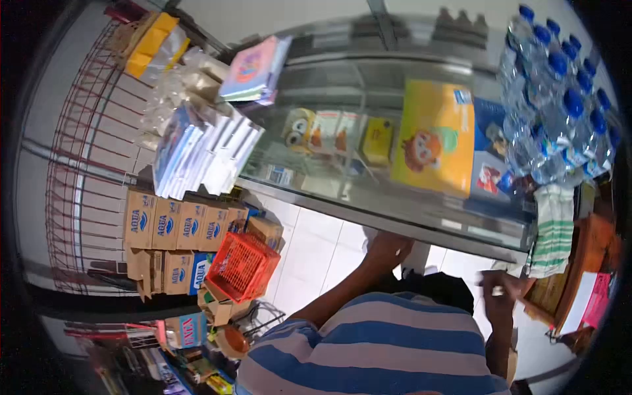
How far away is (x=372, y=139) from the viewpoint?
590 mm

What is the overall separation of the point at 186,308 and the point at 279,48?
6.221 feet

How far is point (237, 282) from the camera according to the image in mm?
1483

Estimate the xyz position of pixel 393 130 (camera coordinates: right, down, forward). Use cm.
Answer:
(23.1, -17.9, 58.0)

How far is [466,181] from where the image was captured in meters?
0.371

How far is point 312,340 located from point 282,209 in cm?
160.8

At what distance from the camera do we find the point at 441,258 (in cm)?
112.2

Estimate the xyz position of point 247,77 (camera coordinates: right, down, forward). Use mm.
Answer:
(-203, -318, 488)

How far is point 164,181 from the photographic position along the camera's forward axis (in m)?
0.391

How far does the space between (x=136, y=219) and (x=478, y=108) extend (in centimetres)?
165.7

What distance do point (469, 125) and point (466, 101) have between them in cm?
7.2

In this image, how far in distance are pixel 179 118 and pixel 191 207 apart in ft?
3.299

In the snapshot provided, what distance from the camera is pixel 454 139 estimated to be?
39.7 cm

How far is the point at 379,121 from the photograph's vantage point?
58.7cm

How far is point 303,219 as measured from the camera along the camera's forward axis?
1.666 m

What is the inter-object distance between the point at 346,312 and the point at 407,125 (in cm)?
43.4

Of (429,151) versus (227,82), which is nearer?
(429,151)

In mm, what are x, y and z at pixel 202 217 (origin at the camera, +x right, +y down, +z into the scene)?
(-844, 206, 1292)

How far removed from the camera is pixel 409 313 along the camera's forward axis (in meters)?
0.251
